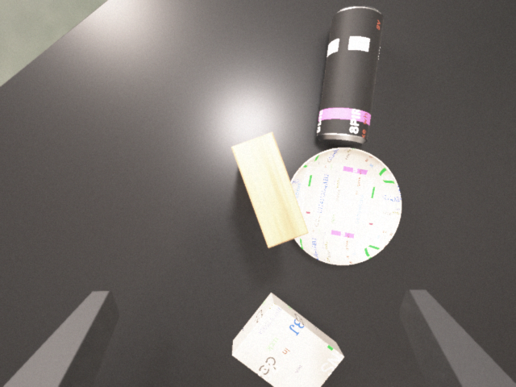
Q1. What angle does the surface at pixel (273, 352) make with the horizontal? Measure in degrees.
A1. 0

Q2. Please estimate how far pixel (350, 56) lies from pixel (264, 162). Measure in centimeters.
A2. 20

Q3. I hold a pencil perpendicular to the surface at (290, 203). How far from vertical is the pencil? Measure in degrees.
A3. 0

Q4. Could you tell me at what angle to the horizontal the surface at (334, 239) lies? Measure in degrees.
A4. 0

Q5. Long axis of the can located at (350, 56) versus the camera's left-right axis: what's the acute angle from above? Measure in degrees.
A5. 83

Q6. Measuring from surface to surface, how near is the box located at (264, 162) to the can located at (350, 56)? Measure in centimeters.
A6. 7

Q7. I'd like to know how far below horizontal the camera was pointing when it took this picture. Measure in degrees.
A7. 87

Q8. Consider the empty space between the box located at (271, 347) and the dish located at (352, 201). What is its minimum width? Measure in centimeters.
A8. 6

